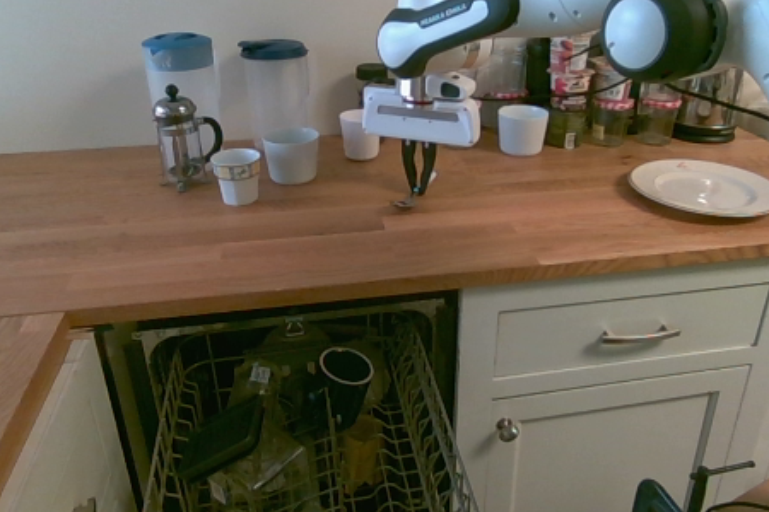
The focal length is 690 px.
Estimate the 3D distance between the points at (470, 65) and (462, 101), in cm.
8.5
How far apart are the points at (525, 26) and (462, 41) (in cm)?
8.6
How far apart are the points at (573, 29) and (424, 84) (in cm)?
31.1
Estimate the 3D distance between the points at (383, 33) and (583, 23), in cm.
28.6
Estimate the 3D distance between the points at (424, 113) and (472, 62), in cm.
14.7
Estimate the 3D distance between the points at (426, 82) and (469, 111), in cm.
8.2
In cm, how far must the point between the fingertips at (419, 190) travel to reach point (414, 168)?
4.5
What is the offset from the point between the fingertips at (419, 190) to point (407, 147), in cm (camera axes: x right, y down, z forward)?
-2.1, -7.1, -3.4
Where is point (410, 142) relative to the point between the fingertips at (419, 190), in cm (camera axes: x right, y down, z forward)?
-1.6, -7.9, -3.9
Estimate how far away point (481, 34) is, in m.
0.85
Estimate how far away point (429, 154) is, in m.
1.15
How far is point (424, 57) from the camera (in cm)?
92.3
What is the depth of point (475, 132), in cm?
110.7
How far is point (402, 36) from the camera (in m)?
0.93
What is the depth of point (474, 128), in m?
1.10
